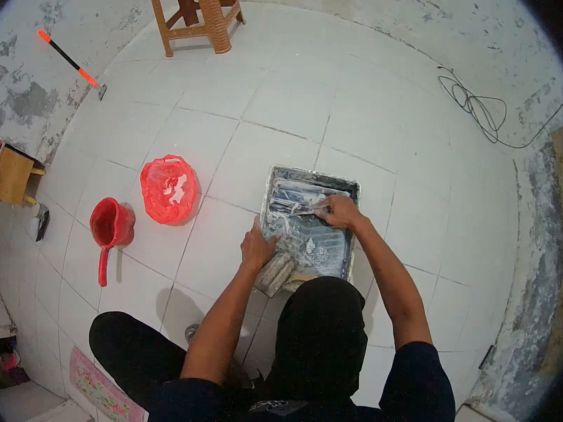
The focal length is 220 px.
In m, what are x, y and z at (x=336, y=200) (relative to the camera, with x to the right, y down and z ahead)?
(0.143, -0.026, 0.548)

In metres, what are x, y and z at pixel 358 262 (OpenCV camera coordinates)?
(0.245, 0.161, 0.644)

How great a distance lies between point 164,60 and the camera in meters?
0.77

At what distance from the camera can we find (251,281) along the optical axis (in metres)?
0.47

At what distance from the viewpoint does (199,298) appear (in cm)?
61.0

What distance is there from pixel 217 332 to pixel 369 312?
517 mm

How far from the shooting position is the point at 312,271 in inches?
23.33

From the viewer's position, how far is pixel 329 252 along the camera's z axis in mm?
612

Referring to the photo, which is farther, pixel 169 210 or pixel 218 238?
pixel 218 238

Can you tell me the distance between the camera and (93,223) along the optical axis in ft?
1.64

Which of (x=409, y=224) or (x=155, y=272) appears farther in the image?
(x=409, y=224)

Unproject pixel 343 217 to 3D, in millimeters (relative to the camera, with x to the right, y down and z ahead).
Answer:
(156, 17, 527)

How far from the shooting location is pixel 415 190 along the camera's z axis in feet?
2.31

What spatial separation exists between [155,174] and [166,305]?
0.44 metres

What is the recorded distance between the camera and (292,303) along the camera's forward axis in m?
0.29

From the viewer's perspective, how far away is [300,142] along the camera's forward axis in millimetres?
718

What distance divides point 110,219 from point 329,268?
67.6 centimetres

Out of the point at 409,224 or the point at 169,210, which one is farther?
the point at 409,224

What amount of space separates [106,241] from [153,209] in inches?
7.56

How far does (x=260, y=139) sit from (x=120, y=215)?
1.735 ft

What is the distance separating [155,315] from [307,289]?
0.60 m
